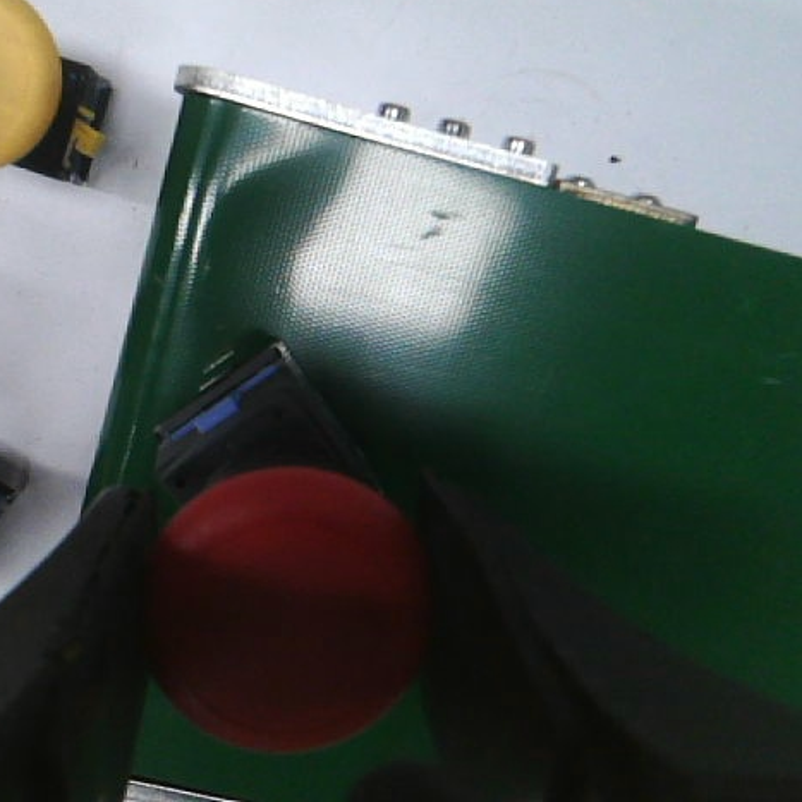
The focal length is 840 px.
Question: width of the red button? Measure in cm. Tell me briefly.
Answer: Edge to edge, the red button spans 4 cm.

Question: The red button — depth? Measure in cm. Tell me briefly.
Answer: Looking through the camera, the red button is about 11 cm away.

